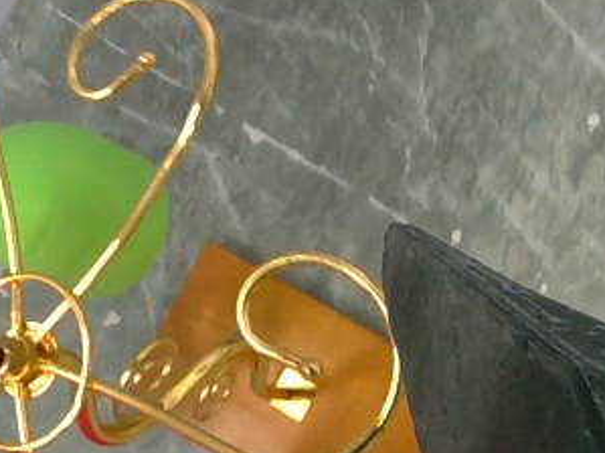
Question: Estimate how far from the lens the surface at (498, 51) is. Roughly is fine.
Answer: 56 cm

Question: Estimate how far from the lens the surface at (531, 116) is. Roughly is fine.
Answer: 54 cm

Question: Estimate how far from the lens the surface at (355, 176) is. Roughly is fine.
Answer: 57 cm

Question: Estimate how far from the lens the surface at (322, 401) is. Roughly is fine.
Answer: 52 cm

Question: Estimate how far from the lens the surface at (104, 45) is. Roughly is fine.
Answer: 65 cm

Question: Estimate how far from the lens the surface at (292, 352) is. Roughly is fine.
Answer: 54 cm

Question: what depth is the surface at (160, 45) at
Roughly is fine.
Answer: 63 cm

